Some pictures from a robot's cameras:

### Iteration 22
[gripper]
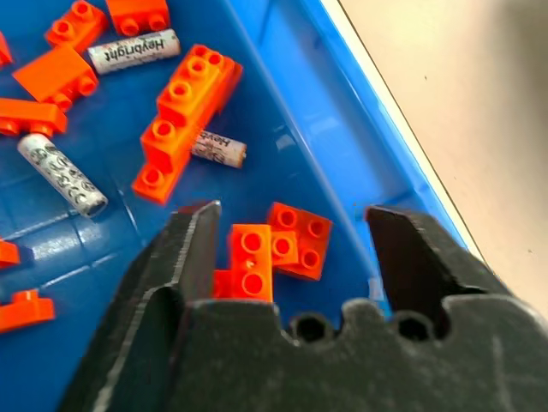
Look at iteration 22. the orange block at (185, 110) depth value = 0.157 m

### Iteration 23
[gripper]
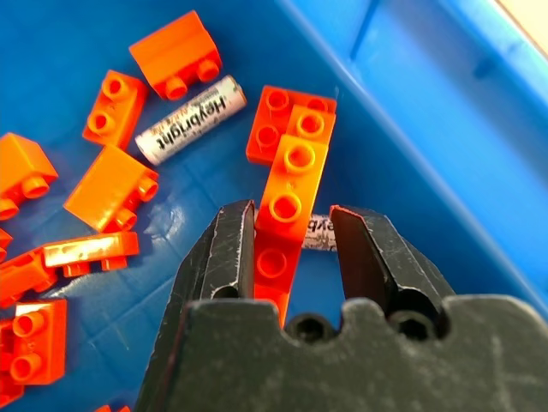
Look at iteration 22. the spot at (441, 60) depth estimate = 0.246 m

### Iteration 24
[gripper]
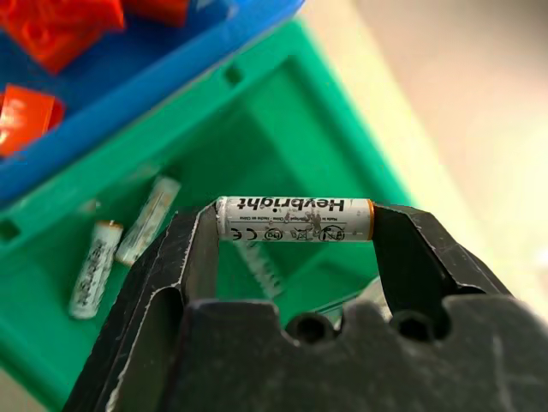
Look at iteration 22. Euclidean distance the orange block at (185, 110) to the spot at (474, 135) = 0.195 m
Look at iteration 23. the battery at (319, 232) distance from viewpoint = 0.132 m

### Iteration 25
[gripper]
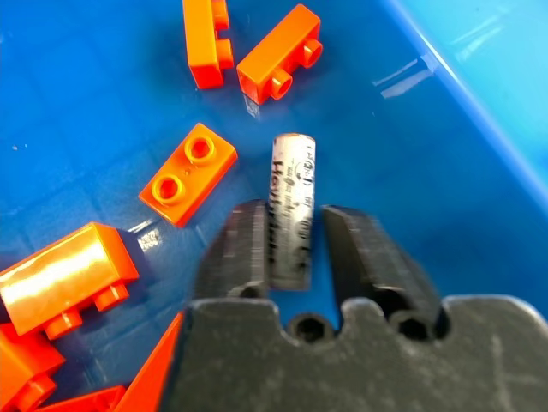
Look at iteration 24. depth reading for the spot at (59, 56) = 0.150 m
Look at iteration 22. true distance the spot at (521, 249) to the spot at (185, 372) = 0.234 m
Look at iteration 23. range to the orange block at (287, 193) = 0.100 m
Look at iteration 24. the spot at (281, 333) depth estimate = 0.056 m
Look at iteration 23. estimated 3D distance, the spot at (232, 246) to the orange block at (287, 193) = 0.033 m
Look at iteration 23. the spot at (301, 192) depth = 0.103 m
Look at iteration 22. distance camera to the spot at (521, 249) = 0.210 m
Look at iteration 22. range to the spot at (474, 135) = 0.231 m
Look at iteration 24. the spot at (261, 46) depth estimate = 0.129 m
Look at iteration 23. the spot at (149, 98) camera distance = 0.150 m
